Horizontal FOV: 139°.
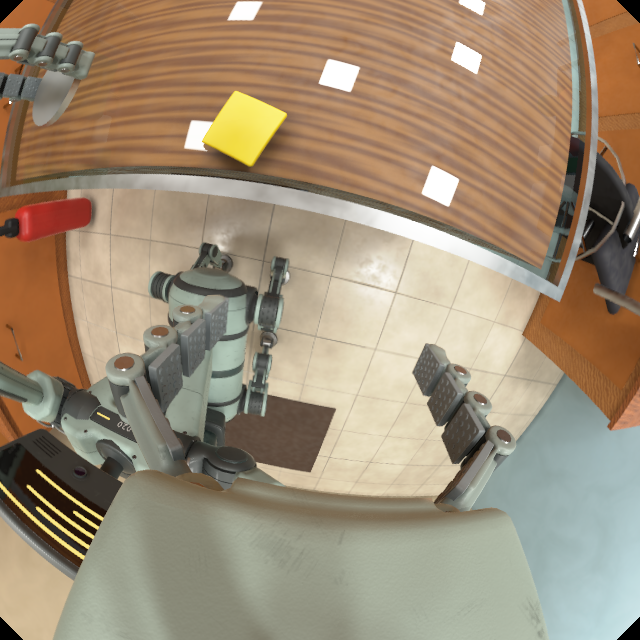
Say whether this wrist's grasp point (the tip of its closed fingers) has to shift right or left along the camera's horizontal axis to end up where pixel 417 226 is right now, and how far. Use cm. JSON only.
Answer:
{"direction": "right", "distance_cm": 12.6}

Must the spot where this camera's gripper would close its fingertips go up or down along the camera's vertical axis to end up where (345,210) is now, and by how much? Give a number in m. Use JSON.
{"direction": "up", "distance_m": 0.150}

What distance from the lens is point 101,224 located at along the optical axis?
1080mm

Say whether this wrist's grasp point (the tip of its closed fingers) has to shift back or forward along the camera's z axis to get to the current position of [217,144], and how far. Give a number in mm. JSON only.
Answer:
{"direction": "forward", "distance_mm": 134}

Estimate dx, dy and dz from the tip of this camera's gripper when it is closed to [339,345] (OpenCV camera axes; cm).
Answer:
(9.7, 12.1, 119.4)

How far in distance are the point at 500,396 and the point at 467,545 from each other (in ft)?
6.476

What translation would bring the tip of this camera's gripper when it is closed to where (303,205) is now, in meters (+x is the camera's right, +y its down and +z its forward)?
(-0.025, -0.157, 0.165)

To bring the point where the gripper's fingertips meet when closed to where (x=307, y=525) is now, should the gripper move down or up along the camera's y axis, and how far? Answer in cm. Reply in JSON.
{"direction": "down", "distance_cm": 2.3}

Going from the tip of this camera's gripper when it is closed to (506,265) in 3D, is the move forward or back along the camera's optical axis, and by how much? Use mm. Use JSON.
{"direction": "forward", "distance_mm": 183}

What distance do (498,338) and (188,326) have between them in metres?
1.635

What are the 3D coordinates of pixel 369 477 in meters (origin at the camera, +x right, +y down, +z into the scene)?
(0.404, 1.285, 1.856)

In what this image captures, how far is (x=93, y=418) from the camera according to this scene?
0.336 meters

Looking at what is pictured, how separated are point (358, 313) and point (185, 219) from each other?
3.170ft

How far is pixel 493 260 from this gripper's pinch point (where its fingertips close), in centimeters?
33.1

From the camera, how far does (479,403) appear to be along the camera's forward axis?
0.324ft

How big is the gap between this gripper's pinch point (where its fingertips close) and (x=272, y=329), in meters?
0.722

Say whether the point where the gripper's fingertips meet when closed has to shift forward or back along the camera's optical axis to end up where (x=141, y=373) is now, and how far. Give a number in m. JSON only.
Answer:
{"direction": "back", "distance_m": 0.077}

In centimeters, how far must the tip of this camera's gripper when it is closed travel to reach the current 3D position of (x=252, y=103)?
33.2

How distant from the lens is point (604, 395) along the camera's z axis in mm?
619

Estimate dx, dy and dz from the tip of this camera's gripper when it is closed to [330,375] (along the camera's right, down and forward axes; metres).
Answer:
(0.054, 0.295, 1.274)
